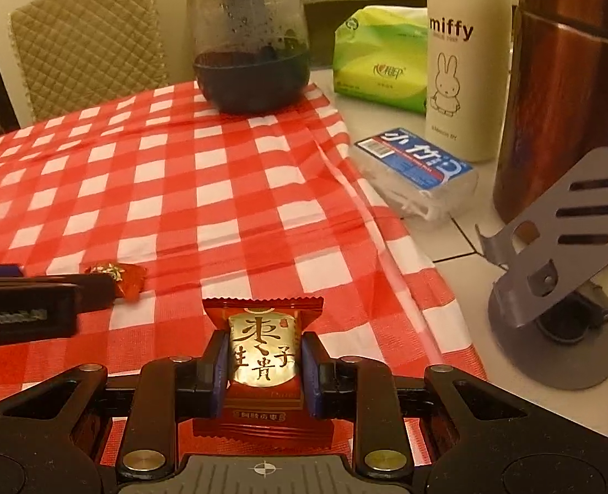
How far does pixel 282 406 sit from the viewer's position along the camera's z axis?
0.118 m

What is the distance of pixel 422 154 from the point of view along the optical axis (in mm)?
278

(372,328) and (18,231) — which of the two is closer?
(372,328)

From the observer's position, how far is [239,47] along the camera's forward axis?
366 mm

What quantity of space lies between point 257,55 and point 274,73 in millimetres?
26

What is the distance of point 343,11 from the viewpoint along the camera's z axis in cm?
114.0

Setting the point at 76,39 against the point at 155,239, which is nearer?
the point at 155,239

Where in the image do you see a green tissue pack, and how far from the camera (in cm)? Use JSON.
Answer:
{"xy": [381, 60], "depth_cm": 39.9}

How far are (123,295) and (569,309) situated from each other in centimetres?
25.9

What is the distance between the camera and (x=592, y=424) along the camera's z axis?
5.97 inches

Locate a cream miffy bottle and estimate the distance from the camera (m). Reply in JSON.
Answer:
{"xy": [467, 43], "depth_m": 0.260}

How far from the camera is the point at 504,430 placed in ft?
0.206

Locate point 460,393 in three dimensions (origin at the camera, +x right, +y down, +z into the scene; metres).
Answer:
(0.035, 0.032, 0.083)

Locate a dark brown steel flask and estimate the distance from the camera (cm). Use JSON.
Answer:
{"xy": [591, 65], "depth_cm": 16.3}

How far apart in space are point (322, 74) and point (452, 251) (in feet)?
1.152

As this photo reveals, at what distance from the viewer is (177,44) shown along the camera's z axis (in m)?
1.150

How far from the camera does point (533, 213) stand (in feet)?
0.599

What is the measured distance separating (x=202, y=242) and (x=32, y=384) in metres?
0.140

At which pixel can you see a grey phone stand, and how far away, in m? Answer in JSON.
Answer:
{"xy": [563, 247], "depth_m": 0.159}

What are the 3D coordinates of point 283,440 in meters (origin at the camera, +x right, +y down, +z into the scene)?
(-0.006, 0.061, 0.121)

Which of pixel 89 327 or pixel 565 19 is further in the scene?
pixel 89 327
